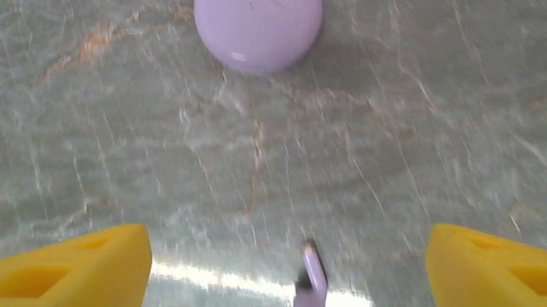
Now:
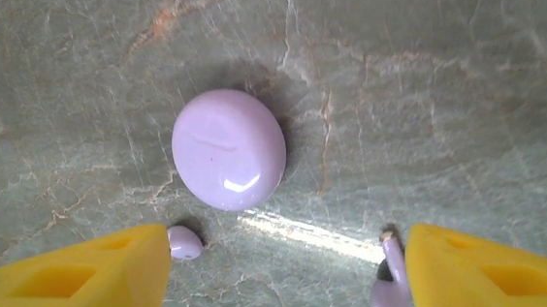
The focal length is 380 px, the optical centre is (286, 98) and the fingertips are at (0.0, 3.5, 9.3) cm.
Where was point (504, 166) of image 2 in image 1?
[400, 182]
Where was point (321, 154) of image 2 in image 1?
[250, 178]
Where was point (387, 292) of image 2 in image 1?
[309, 300]
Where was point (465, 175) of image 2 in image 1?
[370, 191]
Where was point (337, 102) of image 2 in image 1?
[267, 130]
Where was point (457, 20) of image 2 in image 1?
[367, 67]
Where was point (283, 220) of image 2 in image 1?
[209, 242]
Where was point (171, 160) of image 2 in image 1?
[87, 188]
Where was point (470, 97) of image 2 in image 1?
[376, 128]
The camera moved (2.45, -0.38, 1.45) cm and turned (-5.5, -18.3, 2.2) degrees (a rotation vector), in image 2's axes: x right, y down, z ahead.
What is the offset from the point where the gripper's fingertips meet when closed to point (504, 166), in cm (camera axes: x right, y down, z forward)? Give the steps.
Same point in image 1: (400, 182)
Lens distortion: small
Without the rotation = (400, 182) rotated by (5.5, 18.3, -2.2) degrees = (552, 147)
Shift in x = 552 − 504 = 48 px
Pixels from centre = 552 − 286 = 266 px
Depth = (focal length × move right − pixels from centre × move ahead) / shift = (380 × 2.45 − 266 × 1.45) / 48 = (931 − 385.7) / 48 = 545.3 / 48 = 11.4 cm
Right of the camera = (x − centre x) × depth / focal length = (504 − 286) × 11.4 / 380 = 6.5 cm
Down from the camera = (y − centre y) × depth / focal length = (166 − 98) × 11.4 / 380 = 2.0 cm
Offset = (right, down, depth) − fingertips = (6.5, 2.0, 11.4) − (0.0, 3.5, 9.3) = (6.5, -1.5, 2.1) cm
Between the fingers? no
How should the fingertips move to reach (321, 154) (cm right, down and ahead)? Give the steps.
Same point in image 1: (250, 178)
Lens distortion: small
Without the rotation = (250, 178) rotated by (5.5, 18.3, -2.2) degrees = (375, 141)
Shift in x = 375 − 321 = 54 px
Pixels from centre = 375 − 286 = 89 px
Depth = (focal length × move right − pixels from centre × move ahead) / shift = (380 × 2.45 − 89 × 1.45) / 54 = (931 − 129.05) / 54 = 801.95 / 54 = 14.9 cm
Right of the camera = (x − centre x) × depth / focal length = (321 − 286) × 14.9 / 380 = 1.4 cm
Down from the camera = (y − centre y) × depth / focal length = (154 − 98) × 14.9 / 380 = 2.2 cm
Offset = (right, down, depth) − fingertips = (1.4, 2.2, 14.9) − (0.0, 3.5, 9.3) = (1.4, -1.3, 5.6) cm
Between the fingers? no
